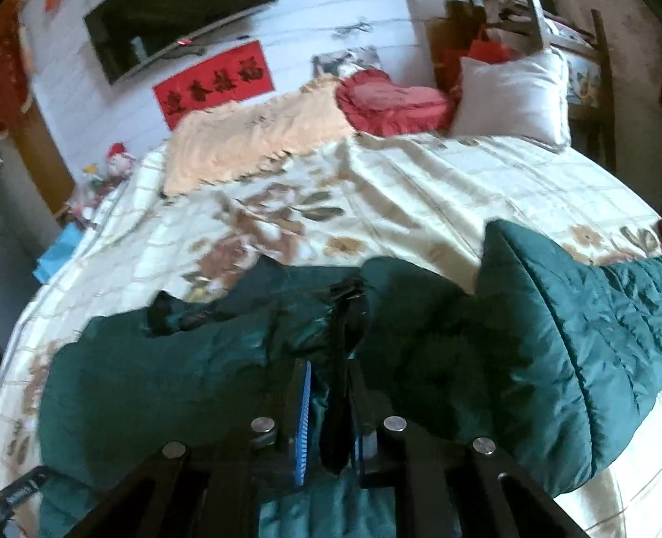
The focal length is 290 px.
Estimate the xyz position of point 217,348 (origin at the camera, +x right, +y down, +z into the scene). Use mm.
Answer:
(-82, 57, 192)

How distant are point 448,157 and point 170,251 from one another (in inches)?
20.69

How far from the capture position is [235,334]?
19.4 cm

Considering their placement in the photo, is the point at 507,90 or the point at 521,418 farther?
the point at 507,90

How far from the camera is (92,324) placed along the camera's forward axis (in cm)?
28.2

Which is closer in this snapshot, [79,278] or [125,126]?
[79,278]

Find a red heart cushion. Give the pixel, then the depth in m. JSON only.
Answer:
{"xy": [393, 103], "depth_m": 0.747}

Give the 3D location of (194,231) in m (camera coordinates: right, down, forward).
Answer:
(-0.251, -0.074, 0.490)

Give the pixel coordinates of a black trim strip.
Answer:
(346, 337)

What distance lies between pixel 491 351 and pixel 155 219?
0.761 metres

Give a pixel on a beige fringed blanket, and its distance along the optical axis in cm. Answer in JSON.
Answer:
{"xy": [253, 140], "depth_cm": 81.5}

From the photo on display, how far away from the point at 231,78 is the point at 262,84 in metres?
0.132

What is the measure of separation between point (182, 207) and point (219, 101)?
0.653m

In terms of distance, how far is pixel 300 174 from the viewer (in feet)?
1.828

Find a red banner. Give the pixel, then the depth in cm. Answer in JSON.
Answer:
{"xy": [215, 84], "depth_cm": 93.0}

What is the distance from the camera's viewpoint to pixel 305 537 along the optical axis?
0.363 feet

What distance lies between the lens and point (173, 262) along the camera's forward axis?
1.400ft

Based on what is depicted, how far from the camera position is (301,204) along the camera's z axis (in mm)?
450

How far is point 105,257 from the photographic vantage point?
575 millimetres

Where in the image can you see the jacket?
[590, 351]

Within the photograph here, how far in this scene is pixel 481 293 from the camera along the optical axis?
0.494ft

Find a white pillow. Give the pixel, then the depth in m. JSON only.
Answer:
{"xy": [510, 93], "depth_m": 0.531}

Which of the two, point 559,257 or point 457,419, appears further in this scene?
point 559,257
